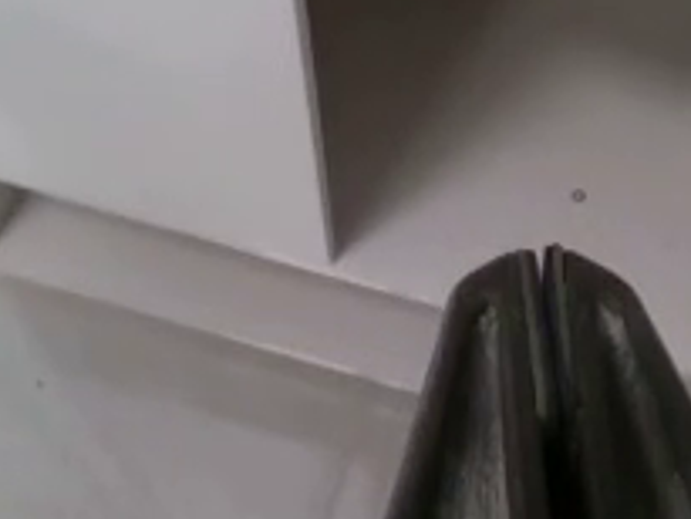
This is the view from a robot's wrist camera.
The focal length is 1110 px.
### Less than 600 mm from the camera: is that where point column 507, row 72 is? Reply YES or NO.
NO

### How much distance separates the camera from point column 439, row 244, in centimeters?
69.8 cm

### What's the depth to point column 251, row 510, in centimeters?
77.0 cm

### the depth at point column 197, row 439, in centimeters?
79.8 cm

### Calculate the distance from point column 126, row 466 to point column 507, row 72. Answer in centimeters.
38.4 cm

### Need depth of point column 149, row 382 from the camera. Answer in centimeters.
81.3 cm

